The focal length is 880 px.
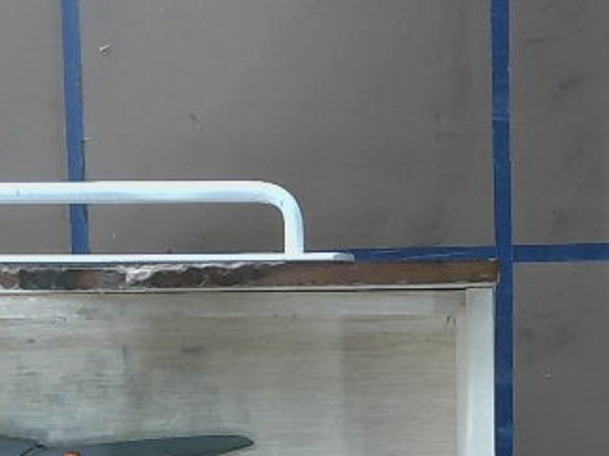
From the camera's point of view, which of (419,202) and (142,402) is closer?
(142,402)

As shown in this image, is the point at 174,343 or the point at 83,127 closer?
the point at 174,343

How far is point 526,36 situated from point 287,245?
0.217 meters

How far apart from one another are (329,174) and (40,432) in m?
0.208

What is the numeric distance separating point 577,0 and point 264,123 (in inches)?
7.34

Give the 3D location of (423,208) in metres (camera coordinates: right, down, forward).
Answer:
(0.067, -0.011, 0.494)

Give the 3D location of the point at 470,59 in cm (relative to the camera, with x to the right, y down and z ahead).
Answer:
(9.3, -9.4, 49.1)

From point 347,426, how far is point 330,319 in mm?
48

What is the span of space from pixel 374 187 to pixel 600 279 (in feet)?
0.455

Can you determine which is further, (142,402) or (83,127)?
(83,127)

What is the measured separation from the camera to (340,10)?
0.496 m

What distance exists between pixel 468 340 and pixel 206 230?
20.6 cm

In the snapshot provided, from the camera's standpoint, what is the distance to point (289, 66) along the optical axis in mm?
499

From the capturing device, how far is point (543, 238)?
489mm

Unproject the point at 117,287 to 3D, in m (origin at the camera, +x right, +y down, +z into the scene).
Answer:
(-0.072, 0.023, 0.343)

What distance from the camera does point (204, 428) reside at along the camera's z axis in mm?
387

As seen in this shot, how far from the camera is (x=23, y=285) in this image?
0.332 metres

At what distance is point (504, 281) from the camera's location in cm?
49.1

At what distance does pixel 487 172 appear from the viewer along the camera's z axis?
0.491 m

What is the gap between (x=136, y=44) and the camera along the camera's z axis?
505 mm

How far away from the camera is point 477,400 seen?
33.4cm
